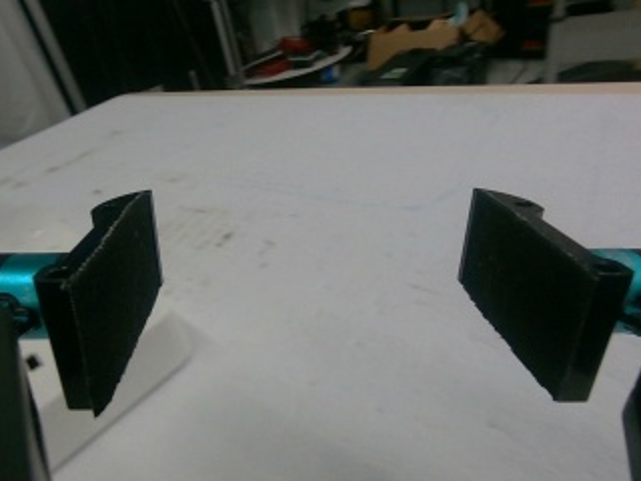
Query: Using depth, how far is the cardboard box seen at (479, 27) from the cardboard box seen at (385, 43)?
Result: about 48.5cm
